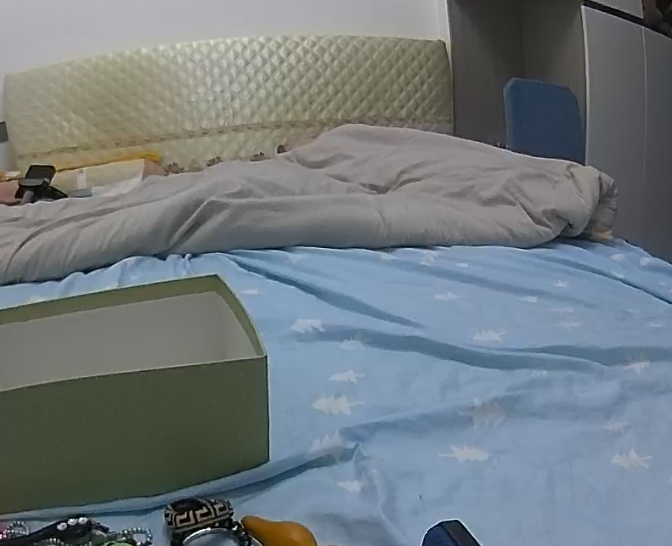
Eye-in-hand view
The camera is separated from the spot at (64, 365) by 18.3 inches.
The camera is separated from the spot at (62, 42) by 67.5 inches.
The distance from the camera to the spot at (280, 357) exceeds that to the spot at (245, 329) by 5.5 inches.
The scene depth at the spot at (70, 541) is 11.4 inches.
The spot at (511, 14) is at a depth of 79.9 inches.
The spot at (429, 369) is at a depth of 21.6 inches.
